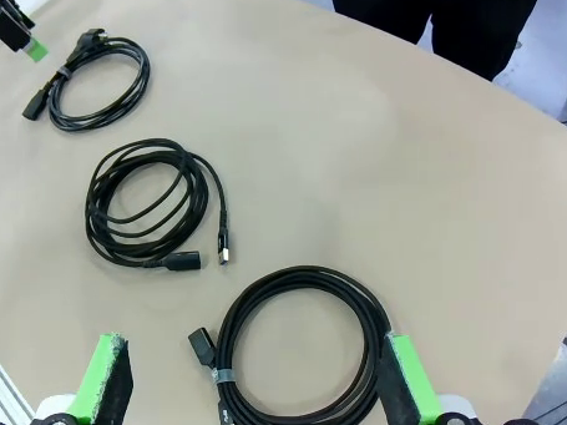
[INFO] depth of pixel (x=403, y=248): 16 in
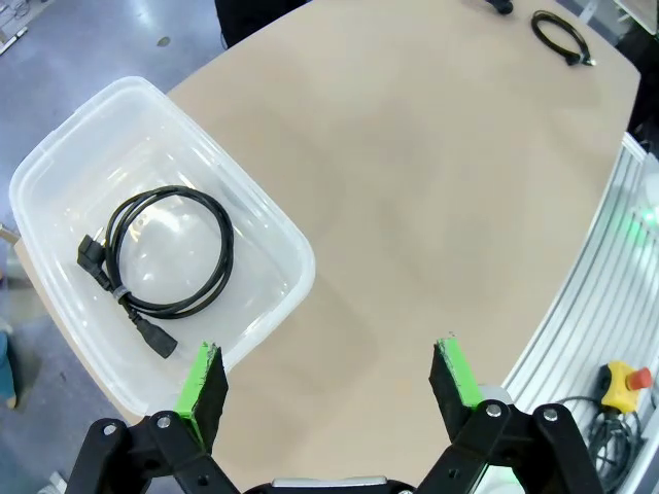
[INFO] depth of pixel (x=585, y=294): 23 in
